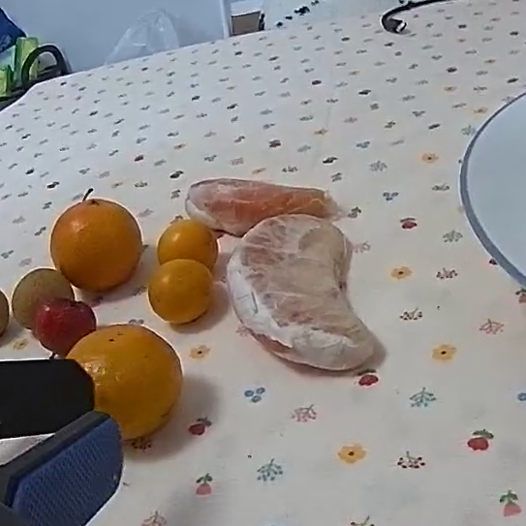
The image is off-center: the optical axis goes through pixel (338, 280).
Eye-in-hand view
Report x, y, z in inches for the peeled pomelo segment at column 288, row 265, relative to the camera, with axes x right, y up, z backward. -0.8, -0.3, -10.3
